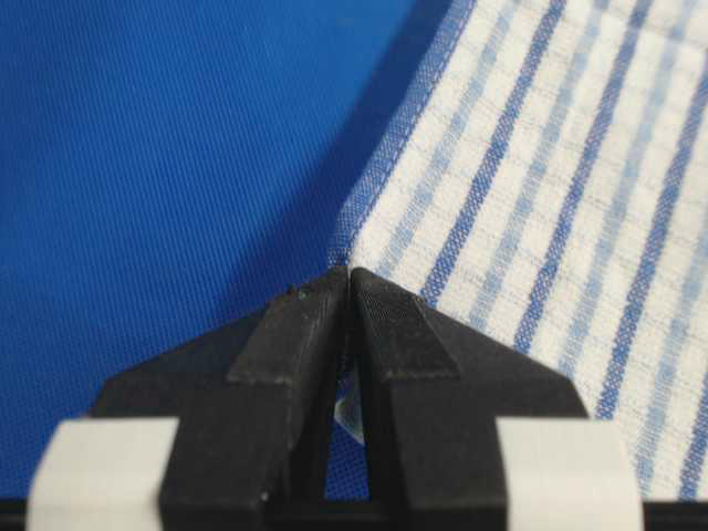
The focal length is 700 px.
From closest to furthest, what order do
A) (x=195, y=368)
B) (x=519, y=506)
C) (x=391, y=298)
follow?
(x=519, y=506) → (x=195, y=368) → (x=391, y=298)

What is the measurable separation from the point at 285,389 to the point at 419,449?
2.0cm

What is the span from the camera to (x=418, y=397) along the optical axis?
89 millimetres

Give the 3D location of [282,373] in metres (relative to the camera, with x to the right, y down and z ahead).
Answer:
(-0.008, 0.015, 0.096)

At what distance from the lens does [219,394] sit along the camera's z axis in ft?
0.30

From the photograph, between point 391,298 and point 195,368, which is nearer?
point 195,368

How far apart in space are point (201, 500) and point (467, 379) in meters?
0.04

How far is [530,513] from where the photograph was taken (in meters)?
0.07

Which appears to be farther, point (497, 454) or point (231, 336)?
point (231, 336)

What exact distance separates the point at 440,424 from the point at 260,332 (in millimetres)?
38

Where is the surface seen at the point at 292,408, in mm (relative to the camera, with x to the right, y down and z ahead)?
(-6, 19, 92)

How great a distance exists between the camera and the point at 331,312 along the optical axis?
12.9 centimetres

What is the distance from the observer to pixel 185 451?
7.4 centimetres

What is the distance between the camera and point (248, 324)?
0.12 metres

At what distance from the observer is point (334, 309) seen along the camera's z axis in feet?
0.43

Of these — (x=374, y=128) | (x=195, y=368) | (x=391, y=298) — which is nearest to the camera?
(x=195, y=368)

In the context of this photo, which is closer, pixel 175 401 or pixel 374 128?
pixel 175 401

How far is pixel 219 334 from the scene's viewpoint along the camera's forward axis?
0.370 ft

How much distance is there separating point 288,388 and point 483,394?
2.5 cm

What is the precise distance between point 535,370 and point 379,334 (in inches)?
1.07

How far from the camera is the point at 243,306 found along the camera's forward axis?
0.683 ft

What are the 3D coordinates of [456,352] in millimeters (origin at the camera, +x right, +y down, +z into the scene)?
(17, 13, 102)
